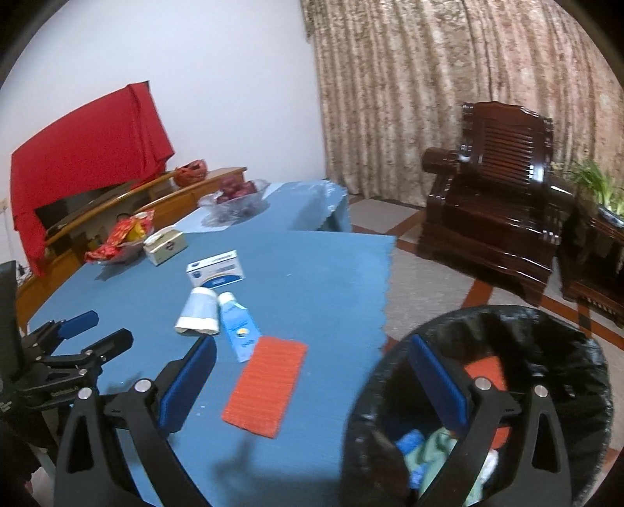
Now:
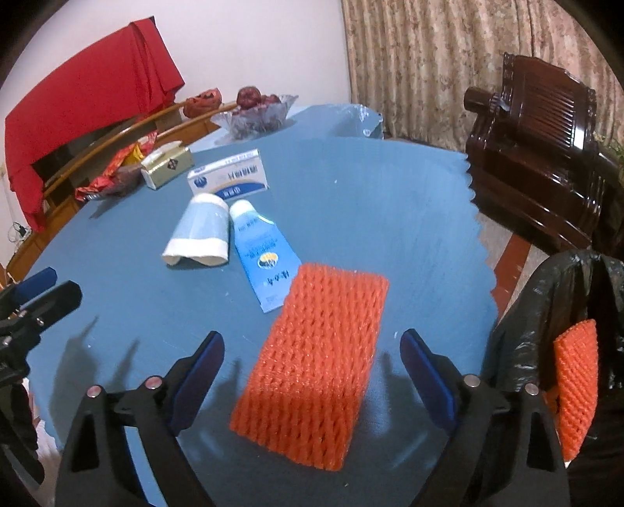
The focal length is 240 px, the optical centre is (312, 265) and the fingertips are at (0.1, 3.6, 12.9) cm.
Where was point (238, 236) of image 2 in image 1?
[224, 316]
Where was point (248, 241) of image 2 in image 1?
[230, 320]
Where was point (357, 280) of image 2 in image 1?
[289, 346]
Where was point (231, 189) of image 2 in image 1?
[218, 279]
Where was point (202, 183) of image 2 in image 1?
[197, 275]
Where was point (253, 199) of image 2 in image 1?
[233, 288]
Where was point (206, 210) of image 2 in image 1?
[202, 299]
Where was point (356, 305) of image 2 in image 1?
[287, 360]
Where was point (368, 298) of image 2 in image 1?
[293, 356]
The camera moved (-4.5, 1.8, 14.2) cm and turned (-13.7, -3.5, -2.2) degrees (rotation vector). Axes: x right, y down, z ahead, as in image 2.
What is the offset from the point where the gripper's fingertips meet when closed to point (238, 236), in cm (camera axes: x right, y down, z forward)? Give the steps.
Same point in image 1: (224, 316)
Lens distortion: too large to triangulate
Depth by eye ≈ 23.0 cm
Right of the camera ≈ -7.3 cm
Down from the camera ≈ -2.9 cm
From the fingertips = (right, down, depth) - fingertips = (-7.3, -2.9, 23.0) - (0.1, 3.6, 12.9) = (-7.4, -6.5, 10.1) cm
Between the fingers? no
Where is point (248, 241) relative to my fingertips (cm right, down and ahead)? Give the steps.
Same point in image 1: (230, 320)
Lens distortion: too large to triangulate
Depth by eye ≈ 22.6 cm
Right of the camera ≈ -6.2 cm
Down from the camera ≈ -2.4 cm
From the fingertips = (right, down, depth) - fingertips = (-6.2, -2.4, 22.6) - (0.1, 3.6, 12.9) = (-6.3, -6.0, 9.7) cm
Between the fingers? no
